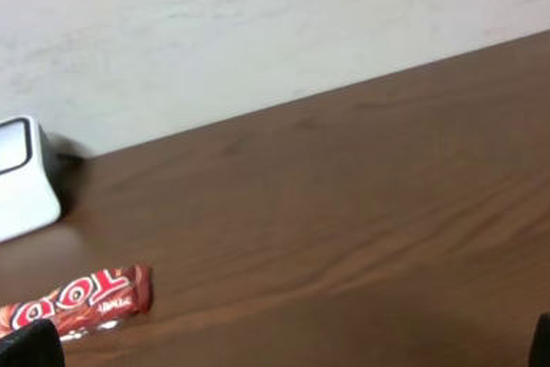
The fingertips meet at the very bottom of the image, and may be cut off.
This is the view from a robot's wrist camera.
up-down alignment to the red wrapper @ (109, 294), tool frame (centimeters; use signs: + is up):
-13.8
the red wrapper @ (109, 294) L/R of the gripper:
left
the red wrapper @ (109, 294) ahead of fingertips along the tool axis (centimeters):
20.4
